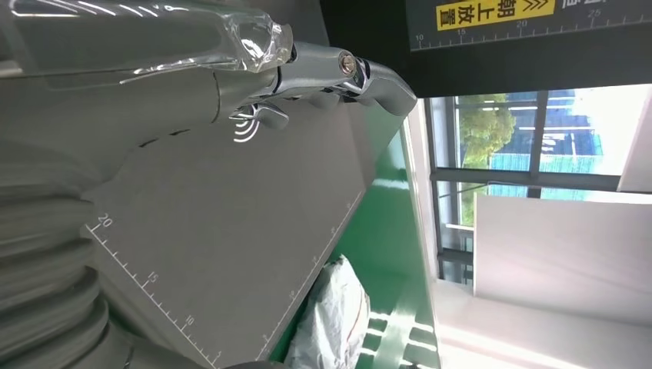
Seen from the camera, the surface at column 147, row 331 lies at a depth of 8.2 inches.
